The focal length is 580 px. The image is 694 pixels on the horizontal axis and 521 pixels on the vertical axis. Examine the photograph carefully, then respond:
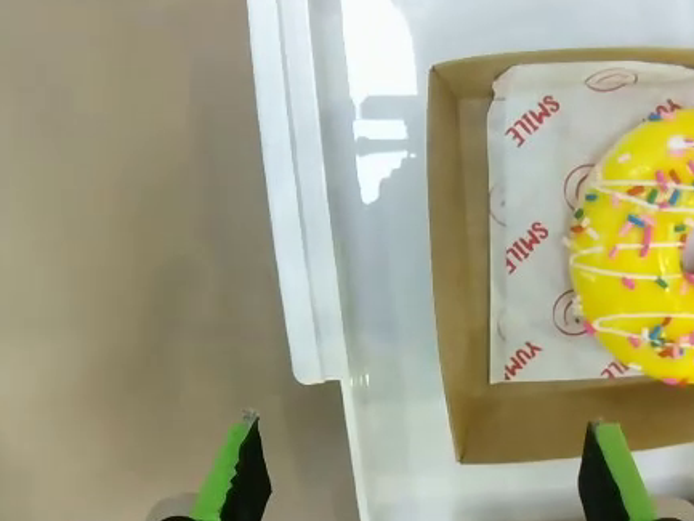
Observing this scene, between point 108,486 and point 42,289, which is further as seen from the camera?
point 108,486

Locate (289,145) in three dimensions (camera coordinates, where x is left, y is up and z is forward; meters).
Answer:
(0.018, 0.035, 0.175)

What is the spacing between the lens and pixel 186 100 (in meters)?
0.204

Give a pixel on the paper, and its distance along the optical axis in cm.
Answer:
(531,201), 19.1 cm

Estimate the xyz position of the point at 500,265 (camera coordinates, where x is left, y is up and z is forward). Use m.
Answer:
(-0.053, -0.002, 0.197)

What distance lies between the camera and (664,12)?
166 millimetres

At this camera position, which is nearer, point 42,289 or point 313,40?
point 313,40

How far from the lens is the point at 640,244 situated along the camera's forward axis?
15.8 cm

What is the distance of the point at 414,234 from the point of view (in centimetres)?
19.9

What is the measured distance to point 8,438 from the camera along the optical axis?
259 millimetres

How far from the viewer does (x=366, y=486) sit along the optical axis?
0.210 m

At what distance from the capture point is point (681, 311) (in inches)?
6.28

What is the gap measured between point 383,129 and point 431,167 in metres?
0.031

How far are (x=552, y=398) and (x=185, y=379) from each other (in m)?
0.147

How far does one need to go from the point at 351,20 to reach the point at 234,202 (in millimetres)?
78

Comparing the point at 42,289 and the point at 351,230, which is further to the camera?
the point at 42,289

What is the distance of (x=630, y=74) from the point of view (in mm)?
161

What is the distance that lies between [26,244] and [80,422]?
0.282 ft
